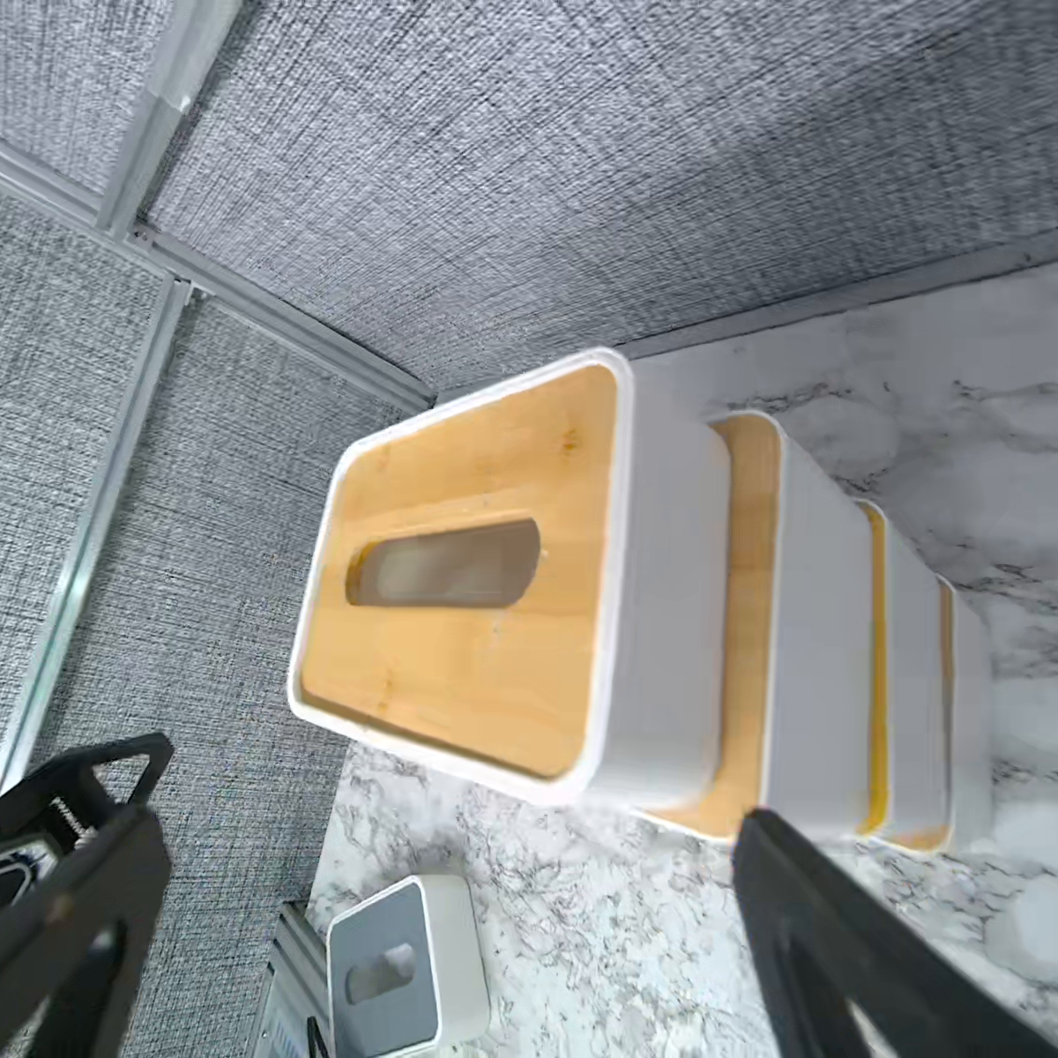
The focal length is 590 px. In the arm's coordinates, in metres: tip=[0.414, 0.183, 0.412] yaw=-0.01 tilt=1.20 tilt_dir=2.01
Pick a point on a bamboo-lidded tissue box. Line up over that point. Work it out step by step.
Bamboo-lidded tissue box: pixel (511, 626)
Spot straight below the gripper: (1001, 887)
Offset right in the picture ≈ -0.035 m
Offset up in the picture ≈ 0.059 m
Picture right, in the arm's axes = (cos(yaw), sin(yaw)) = (cos(-0.01), sin(-0.01)) = (1.000, -0.010)
Picture up, in the arm's axes = (-sin(yaw), cos(yaw)) = (0.010, 1.000)
Move = offset right * picture right + offset up * picture up = -0.035 * (1.000, -0.010) + 0.059 * (0.010, 1.000) = (-0.034, 0.059) m
Goal = tip + move = (0.414, 0.183) + (-0.034, 0.059) = (0.380, 0.242) m
Length of the move = sqrt((-0.034)^2 + 0.059^2) = 0.068 m
Lined up already (within 0.02 m)? 0.068 >= 0.02, so no
